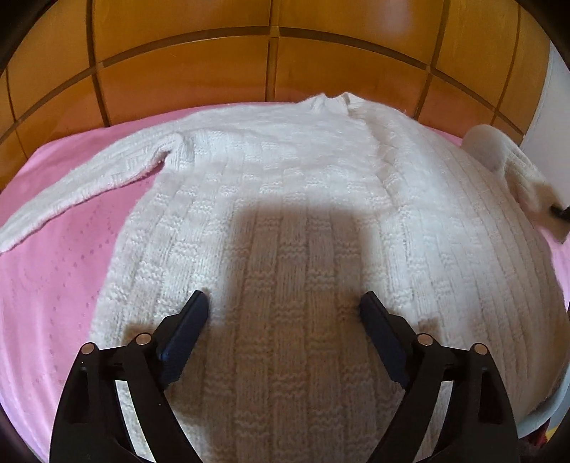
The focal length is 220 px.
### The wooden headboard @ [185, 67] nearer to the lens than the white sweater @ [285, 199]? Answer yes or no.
No

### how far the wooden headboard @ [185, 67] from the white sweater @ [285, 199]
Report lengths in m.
Approximately 0.373 metres

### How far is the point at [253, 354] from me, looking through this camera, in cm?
Approximately 9.9 centimetres

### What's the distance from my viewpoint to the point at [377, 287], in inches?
Approximately 4.9 inches

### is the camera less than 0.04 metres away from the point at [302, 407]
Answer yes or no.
No

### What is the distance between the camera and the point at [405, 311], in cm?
Approximately 11.2 centimetres

